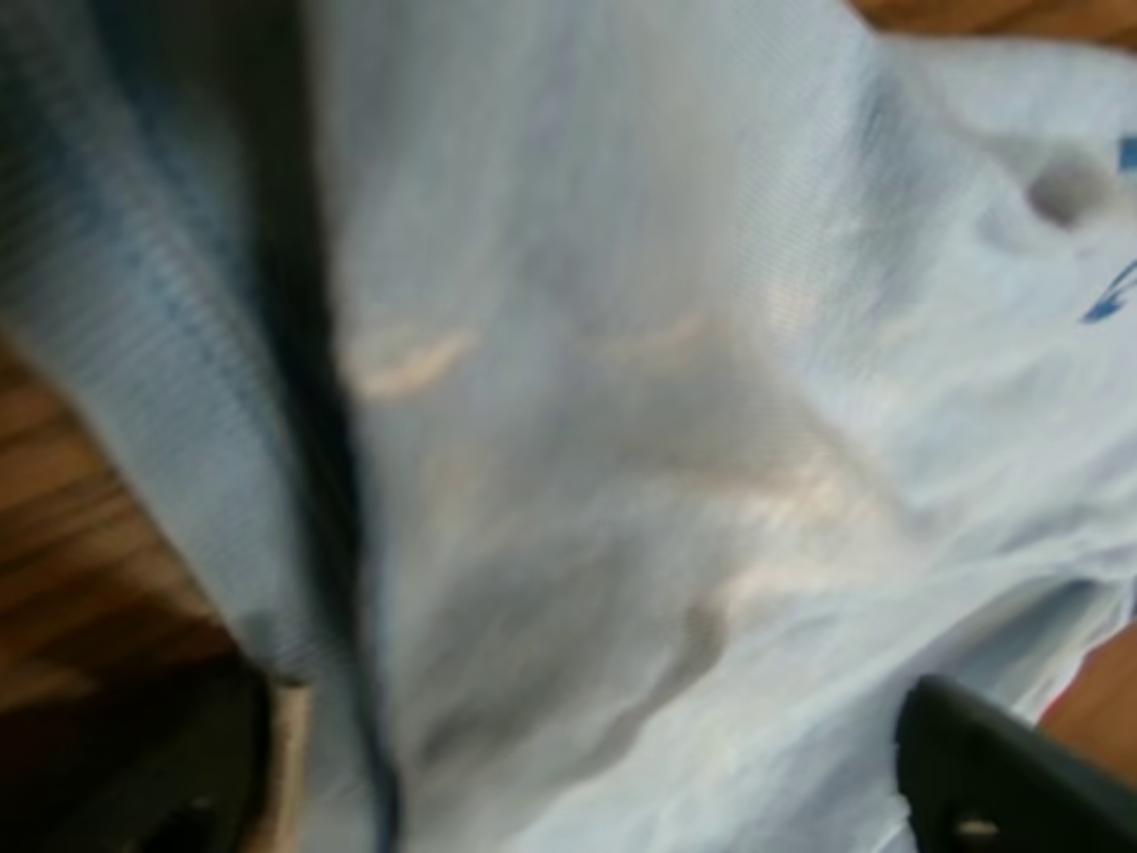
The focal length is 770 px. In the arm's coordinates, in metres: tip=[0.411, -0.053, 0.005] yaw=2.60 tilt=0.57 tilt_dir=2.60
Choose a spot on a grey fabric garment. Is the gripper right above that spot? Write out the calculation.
Grey fabric garment: pixel (792, 280)
Going straight down, the gripper lands at: (560, 685)
Offset right in the image ≈ 0.030 m
Offset up in the image ≈ 0.049 m
Image right, in the arm's axes = (cos(yaw), sin(yaw)) = (cos(2.60), sin(2.60)) = (-0.857, 0.516)
Image up, in the arm's axes = (-sin(yaw), cos(yaw)) = (-0.516, -0.857)
Move = offset right × image right + offset up × image up = 0.030 × (-0.857, 0.516) + 0.049 × (-0.516, -0.857) = (-0.051, -0.027) m
New position = tip + move = (0.411, -0.053) + (-0.051, -0.027) = (0.360, -0.080) m
Length of the move = √((-0.051)² + (-0.027)²) = 0.058 m
Lined up (within 0.02 m)? 0.058 ≥ 0.02, so no
